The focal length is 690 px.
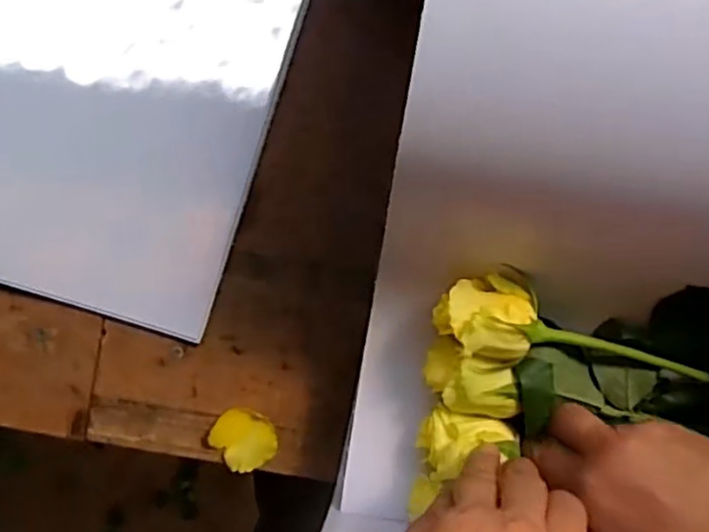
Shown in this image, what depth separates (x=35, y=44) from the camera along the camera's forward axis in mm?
409

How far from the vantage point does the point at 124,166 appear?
42.0 cm

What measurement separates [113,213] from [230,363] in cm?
11.7

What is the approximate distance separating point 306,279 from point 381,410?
101 mm

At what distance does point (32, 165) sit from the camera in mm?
411

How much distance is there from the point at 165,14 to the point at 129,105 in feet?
0.19

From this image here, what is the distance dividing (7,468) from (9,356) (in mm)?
1058

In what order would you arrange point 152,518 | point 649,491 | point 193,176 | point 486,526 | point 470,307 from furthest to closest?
point 152,518 → point 193,176 → point 470,307 → point 649,491 → point 486,526

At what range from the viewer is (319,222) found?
0.42m

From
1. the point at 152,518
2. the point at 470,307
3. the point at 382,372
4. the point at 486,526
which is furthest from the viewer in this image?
the point at 152,518

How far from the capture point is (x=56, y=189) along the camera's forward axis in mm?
416

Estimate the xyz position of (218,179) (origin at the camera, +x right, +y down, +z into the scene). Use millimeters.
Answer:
(-82, -52, 418)

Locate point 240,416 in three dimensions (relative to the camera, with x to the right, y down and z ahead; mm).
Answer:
(-69, 91, 417)

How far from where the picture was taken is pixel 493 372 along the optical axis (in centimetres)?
31.0

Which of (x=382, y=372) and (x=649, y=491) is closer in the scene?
(x=649, y=491)

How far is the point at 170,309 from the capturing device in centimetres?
42.0

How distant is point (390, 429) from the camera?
363 millimetres

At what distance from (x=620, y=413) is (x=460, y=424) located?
3.18 inches

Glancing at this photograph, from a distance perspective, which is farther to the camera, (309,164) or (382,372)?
(309,164)

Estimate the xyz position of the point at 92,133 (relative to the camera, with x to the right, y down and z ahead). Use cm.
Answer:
(-15.8, -8.0, 41.5)

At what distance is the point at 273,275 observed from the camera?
16.58 inches

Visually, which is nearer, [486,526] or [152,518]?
[486,526]

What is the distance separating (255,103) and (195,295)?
0.398ft
